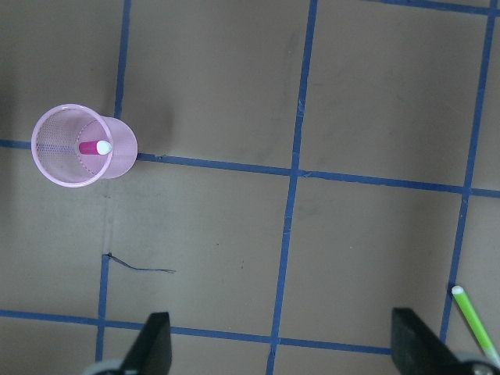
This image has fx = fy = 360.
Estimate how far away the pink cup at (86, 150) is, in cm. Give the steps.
Actual size ≈ 11.5 cm
Endpoints: (34, 131), (129, 167)
Apparent size = √((129 - 34)² + (167 - 131)²) = 102 px
Depth = focal length · actual size / apparent size = 360 · 11.5 / 102 = 40.6 cm
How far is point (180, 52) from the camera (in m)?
0.48
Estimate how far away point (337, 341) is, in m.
0.52
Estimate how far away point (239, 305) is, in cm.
51.0
